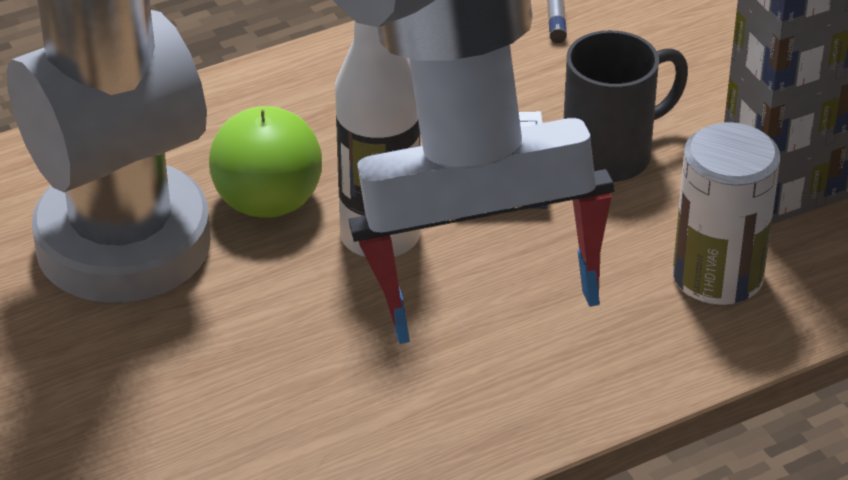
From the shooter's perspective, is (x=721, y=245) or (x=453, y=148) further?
(x=721, y=245)

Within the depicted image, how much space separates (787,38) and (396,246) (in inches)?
12.63

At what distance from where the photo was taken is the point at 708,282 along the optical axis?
162.9cm

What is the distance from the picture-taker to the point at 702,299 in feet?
5.39

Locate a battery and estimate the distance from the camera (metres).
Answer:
(557, 20), 1.877 metres

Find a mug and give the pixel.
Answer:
(619,96)

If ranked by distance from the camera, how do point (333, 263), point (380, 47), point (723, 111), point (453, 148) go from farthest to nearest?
point (723, 111) > point (333, 263) > point (380, 47) > point (453, 148)

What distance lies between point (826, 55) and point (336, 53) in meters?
0.43

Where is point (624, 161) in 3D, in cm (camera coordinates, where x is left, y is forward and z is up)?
(-15.2, 173.6, 5.9)

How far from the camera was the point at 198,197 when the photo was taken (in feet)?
5.52

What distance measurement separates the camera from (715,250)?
160.7 centimetres

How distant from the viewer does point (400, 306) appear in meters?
1.17

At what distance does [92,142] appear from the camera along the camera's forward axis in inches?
61.09

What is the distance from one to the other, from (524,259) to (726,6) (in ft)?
1.18

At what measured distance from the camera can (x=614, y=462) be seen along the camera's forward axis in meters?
1.55

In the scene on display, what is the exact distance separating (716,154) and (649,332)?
0.455 feet

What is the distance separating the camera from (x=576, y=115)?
5.643 ft

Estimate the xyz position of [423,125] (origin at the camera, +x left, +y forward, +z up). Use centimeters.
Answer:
(0.0, 112.5, 5.6)

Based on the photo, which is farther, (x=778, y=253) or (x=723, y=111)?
(x=723, y=111)
